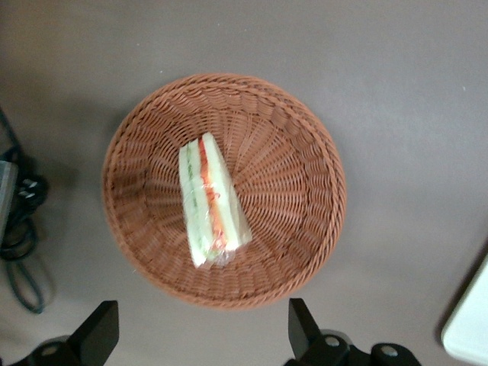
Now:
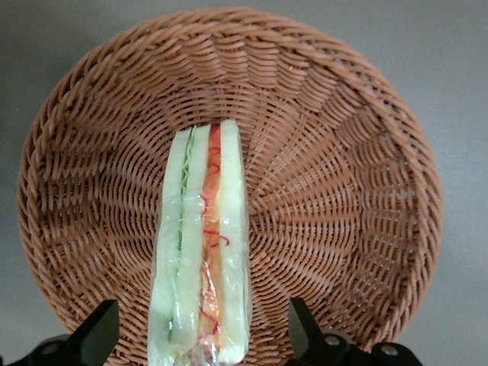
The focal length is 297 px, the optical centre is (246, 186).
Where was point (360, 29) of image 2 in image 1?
[268, 58]
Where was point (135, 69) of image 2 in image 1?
[148, 120]
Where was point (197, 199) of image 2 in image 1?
[199, 178]
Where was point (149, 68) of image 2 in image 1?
[155, 118]
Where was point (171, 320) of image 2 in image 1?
[200, 239]
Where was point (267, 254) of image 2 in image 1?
[254, 206]
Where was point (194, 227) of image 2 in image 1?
[201, 193]
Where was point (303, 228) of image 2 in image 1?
[269, 184]
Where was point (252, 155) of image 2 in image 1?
[226, 149]
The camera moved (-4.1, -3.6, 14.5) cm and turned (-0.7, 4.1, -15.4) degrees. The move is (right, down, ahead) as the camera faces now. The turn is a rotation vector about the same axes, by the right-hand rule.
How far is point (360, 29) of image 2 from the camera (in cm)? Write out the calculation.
In image 1: (268, 58)
Lens distortion: small
With the camera's turn undone = (268, 58) rotated by (0.7, -4.1, 15.4) degrees = (281, 62)
Disparity in x = 281 − 360 = -79 px
Pixels from centre = 281 − 246 = 35 px
Depth = (focal length × move right − pixels from centre × move ahead) / disparity = (297 × (-4.1) − 35 × 14.5) / (-79) = (-1217.7 − 507.5) / (-79) = -1725.2 / (-79) = 21.8 cm
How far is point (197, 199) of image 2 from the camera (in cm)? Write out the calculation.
In image 1: (199, 178)
Lens distortion: small
With the camera's turn undone = (199, 178) rotated by (0.7, -4.1, 15.4) degrees = (182, 159)
Disparity in y = 159 − 199 = -40 px
Pixels from centre = 159 − 186 = -27 px
Depth = (focal length × move down − pixels from centre × move ahead) / disparity = (297 × (-3.6) − (-27) × 14.5) / (-40) = (-1069.2 − (-391.5)) / (-40) = -677.7 / (-40) = 16.9 cm
